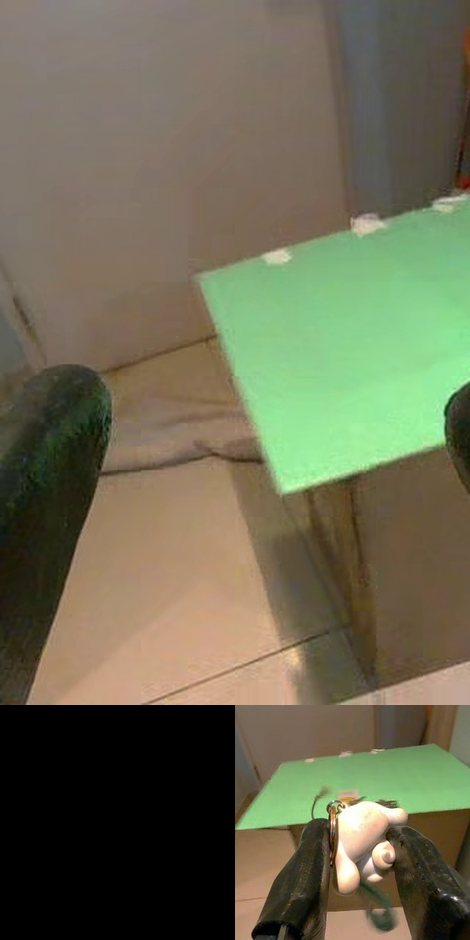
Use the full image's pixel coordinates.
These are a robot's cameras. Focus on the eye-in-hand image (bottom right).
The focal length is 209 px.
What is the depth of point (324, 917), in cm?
6.8
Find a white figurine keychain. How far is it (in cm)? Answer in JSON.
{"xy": [365, 824], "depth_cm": 9.2}
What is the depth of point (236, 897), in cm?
88.5
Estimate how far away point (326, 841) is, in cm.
8.4
